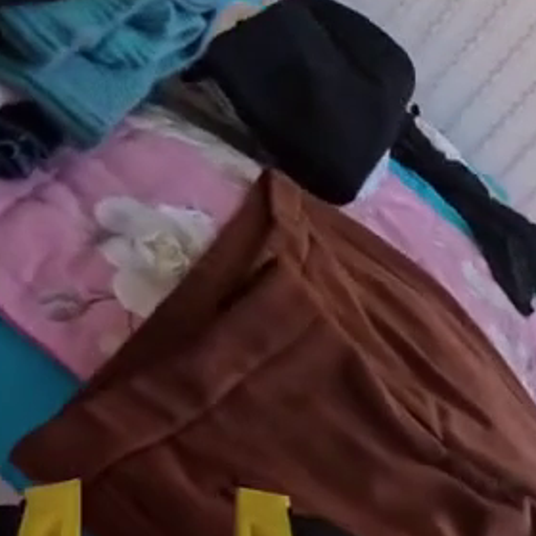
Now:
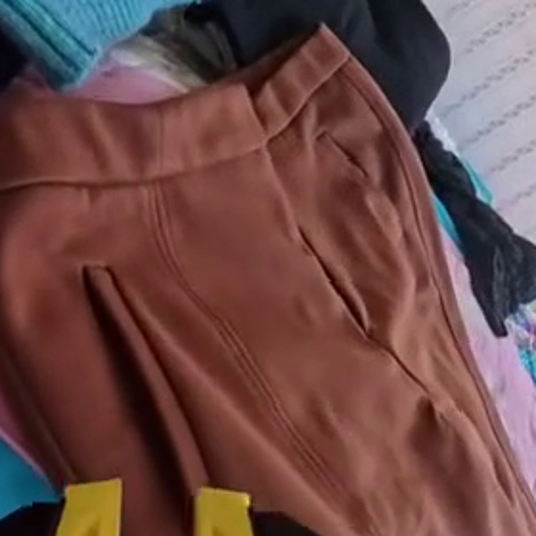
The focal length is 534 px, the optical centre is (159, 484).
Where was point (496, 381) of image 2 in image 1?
[529, 354]
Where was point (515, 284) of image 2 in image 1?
out of view
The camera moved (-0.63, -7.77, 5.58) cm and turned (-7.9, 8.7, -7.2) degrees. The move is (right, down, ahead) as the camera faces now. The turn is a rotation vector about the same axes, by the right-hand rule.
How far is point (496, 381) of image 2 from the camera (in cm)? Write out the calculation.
Same point in image 1: (529, 354)
Lens distortion: too large to triangulate
Depth ≈ 62.0 cm
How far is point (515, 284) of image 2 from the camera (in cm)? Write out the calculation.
Same point in image 1: out of view, so can't triangulate
Depth ≈ 87.4 cm
